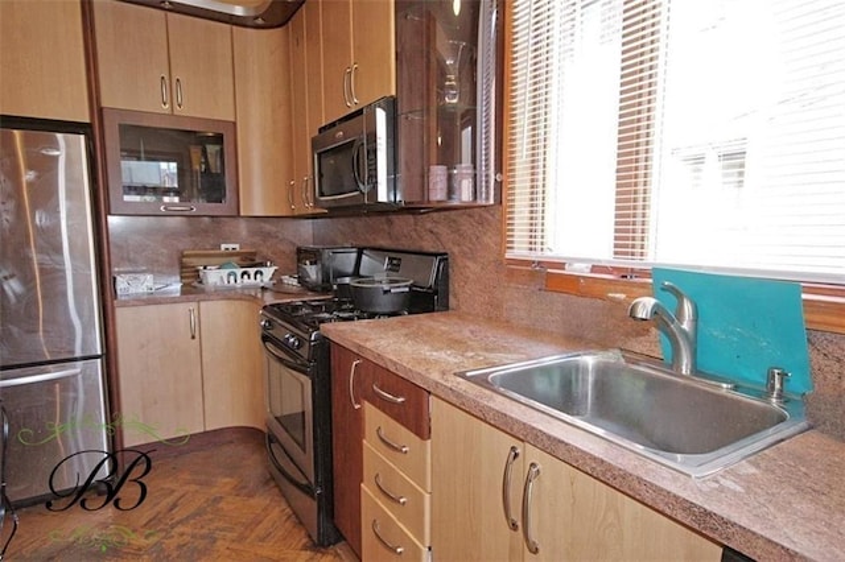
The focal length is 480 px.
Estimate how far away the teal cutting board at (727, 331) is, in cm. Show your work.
Edge pixels: (653, 295), (804, 311)
True span ≈ 33.0 cm
Span in the image = √((804 - 653)² + (311 - 295)²) = 152 px
Depth = focal length × true span / span in the image = 480 × 33.0 / 152 = 104.2 cm
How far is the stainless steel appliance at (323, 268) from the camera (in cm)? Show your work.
Edge pixels: (296, 267), (357, 267)
True span ≈ 33.2 cm
Span in the image = 357 - 296 = 61 px
Depth = focal length × true span / span in the image = 480 × 33.2 / 61 = 261.2 cm
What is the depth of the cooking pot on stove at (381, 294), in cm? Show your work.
Edge pixels: (350, 292), (410, 292)
True span ≈ 25.4 cm
Span in the image = 410 - 350 = 60 px
Depth = focal length × true span / span in the image = 480 × 25.4 / 60 = 203.2 cm
